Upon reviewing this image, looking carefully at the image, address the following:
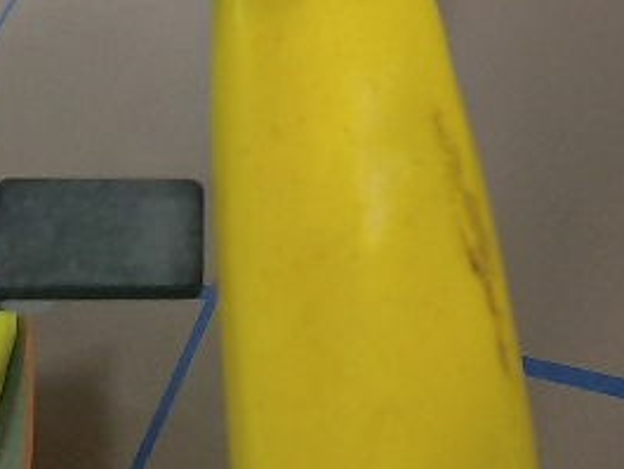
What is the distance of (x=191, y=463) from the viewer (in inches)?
26.48

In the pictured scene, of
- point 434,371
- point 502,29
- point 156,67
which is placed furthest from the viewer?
point 156,67

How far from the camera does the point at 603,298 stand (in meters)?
0.578

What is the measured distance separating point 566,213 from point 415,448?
49.5 cm

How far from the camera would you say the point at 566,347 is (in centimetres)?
57.8

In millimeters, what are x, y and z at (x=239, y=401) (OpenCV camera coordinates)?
(-10, 23, 152)

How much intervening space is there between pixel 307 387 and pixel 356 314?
0.011 m

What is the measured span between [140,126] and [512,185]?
332mm

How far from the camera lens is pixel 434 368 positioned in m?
0.140

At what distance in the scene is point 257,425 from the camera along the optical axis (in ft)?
0.483

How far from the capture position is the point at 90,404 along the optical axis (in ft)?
2.428

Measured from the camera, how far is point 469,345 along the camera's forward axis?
14.3 cm

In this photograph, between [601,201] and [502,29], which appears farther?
[502,29]

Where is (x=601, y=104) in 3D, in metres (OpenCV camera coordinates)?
(0.170, -0.076, 0.633)

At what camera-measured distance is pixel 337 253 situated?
0.479ft

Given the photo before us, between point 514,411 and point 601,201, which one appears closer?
point 514,411

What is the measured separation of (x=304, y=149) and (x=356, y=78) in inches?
0.52

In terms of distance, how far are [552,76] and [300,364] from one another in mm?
551

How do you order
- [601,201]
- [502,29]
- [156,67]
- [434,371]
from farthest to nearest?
[156,67] → [502,29] → [601,201] → [434,371]

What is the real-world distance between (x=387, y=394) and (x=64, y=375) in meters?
0.656

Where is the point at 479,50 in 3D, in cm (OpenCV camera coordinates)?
(10.9, -12.0, 70.2)

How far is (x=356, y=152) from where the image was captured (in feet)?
0.493
